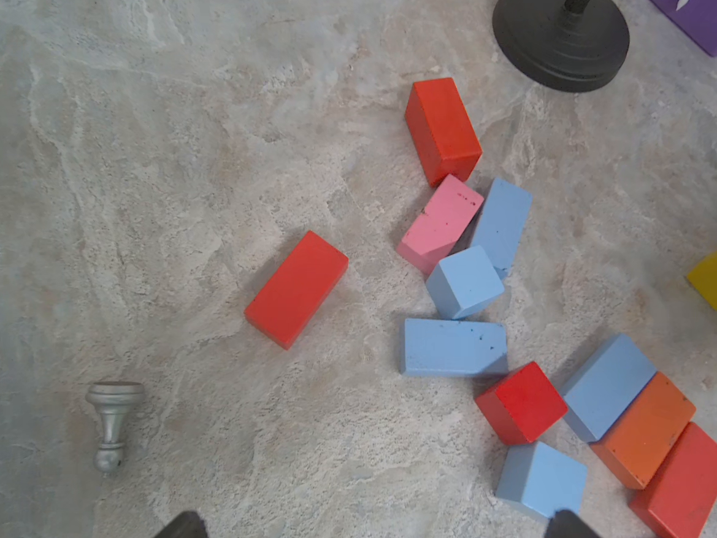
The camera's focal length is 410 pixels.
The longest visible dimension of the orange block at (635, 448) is 2.4 inches.
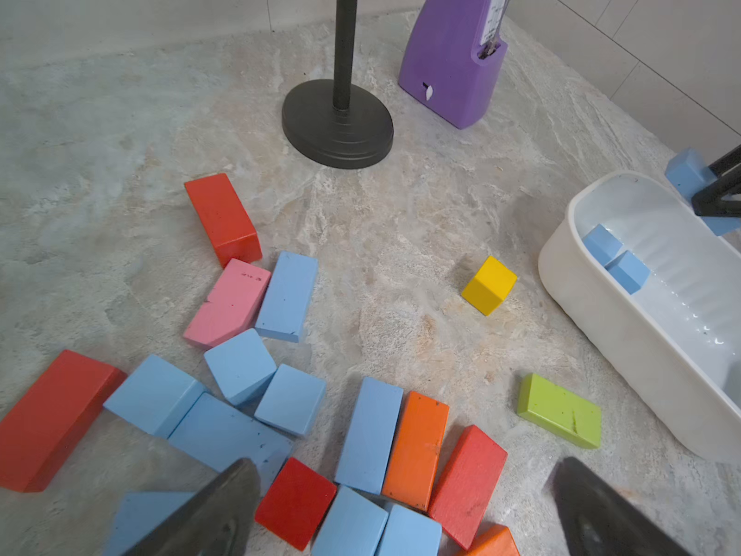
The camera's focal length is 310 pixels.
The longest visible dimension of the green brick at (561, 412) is 2.4 inches.
